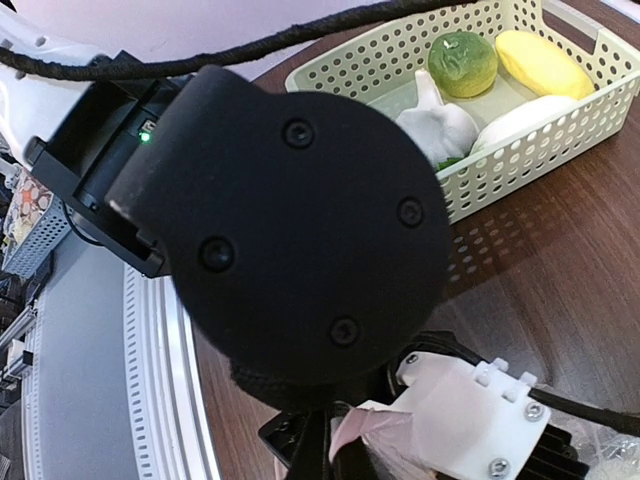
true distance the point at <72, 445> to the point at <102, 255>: 32.1 cm
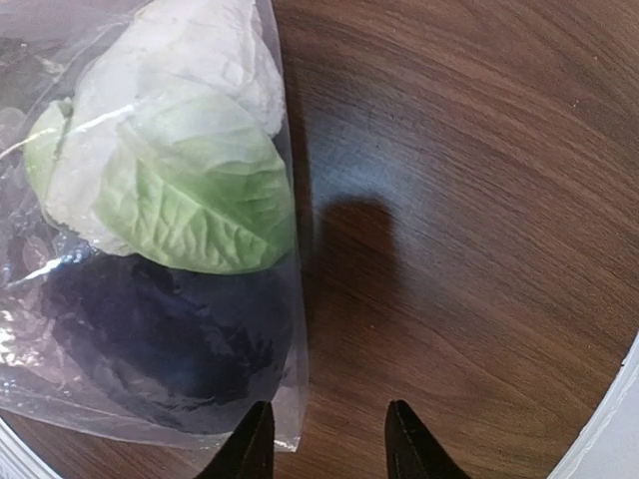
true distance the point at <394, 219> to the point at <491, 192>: 5.2 cm
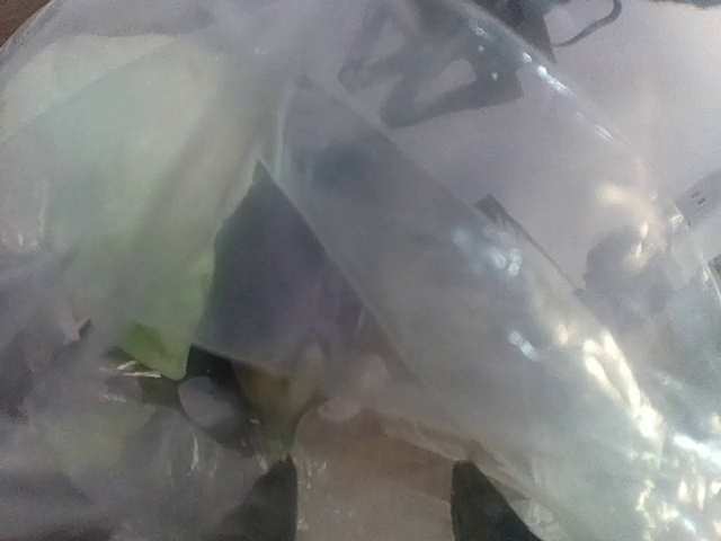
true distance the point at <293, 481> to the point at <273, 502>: 1.7 cm
